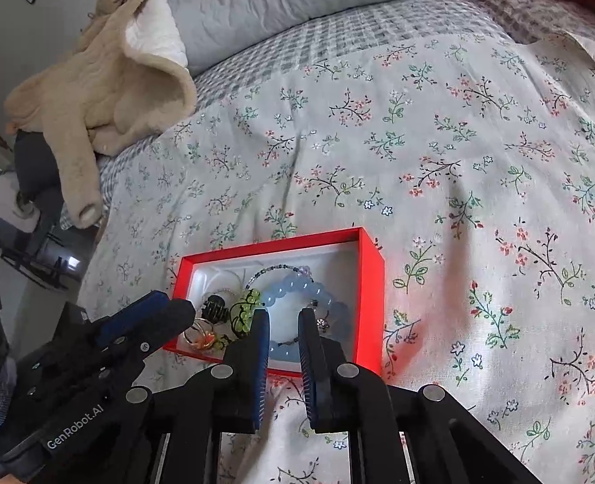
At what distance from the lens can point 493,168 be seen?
19.4 cm

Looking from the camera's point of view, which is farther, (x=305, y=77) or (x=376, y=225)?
(x=305, y=77)

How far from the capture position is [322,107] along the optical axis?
13.11 inches

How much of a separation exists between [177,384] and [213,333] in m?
0.10

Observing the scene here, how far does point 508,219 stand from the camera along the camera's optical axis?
0.559 ft

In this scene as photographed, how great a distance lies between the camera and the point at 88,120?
715mm

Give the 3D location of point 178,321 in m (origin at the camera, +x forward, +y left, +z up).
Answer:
(0.141, 0.066, -0.044)

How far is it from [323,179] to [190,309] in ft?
0.63

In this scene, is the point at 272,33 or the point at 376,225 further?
the point at 272,33

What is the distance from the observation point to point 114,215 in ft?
1.96

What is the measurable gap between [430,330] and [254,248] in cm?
14.5

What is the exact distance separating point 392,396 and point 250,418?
4.2cm

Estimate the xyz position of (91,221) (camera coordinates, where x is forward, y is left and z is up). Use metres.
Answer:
(0.723, 0.658, 0.069)

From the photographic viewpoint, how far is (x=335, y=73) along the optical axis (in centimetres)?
32.2

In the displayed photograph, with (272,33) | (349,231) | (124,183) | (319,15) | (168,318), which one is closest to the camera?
(168,318)

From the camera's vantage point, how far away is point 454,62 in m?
0.24

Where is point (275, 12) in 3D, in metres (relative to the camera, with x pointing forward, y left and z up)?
(0.455, 0.041, 0.499)

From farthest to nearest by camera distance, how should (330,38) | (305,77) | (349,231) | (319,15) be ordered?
(319,15) > (330,38) > (305,77) > (349,231)

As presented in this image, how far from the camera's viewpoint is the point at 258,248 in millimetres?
217

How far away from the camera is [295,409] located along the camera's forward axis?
0.18 metres

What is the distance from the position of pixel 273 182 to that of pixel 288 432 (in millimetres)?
269

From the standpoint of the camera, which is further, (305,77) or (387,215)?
(305,77)

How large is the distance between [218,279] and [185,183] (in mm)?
277
